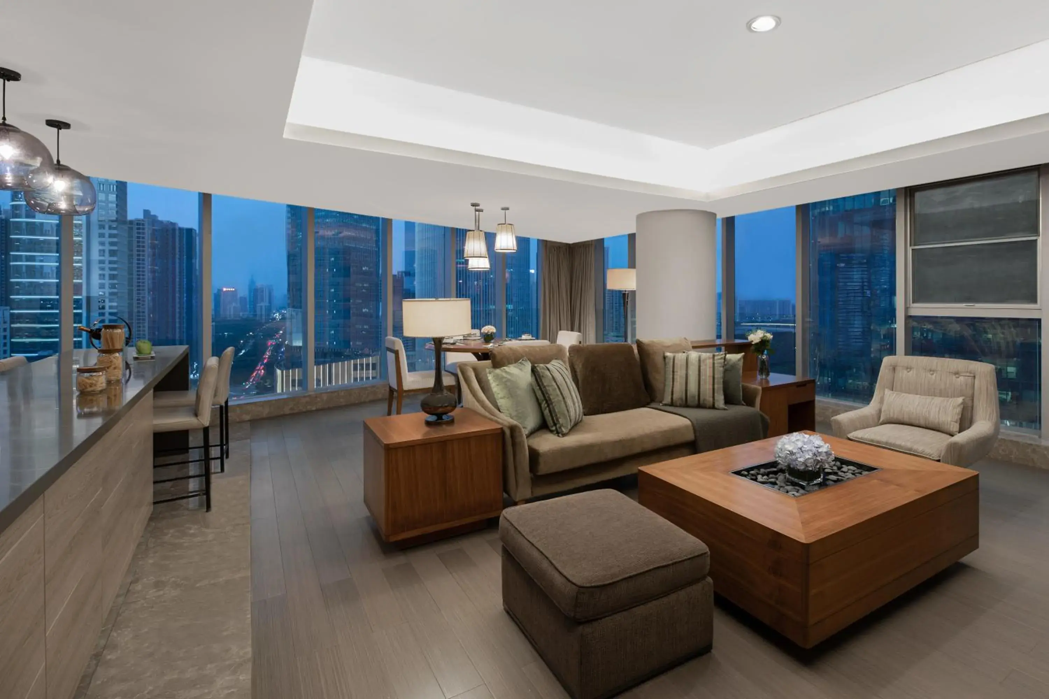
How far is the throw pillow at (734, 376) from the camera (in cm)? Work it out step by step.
Edges: (733, 353), (733, 405)
Actual size ~ 39.3 cm
Apparent size = 405 - 353 = 52 px
Focal length ~ 530 px
Depth = focal length * actual size / apparent size = 530 * 39.3 / 52 = 400.6 cm
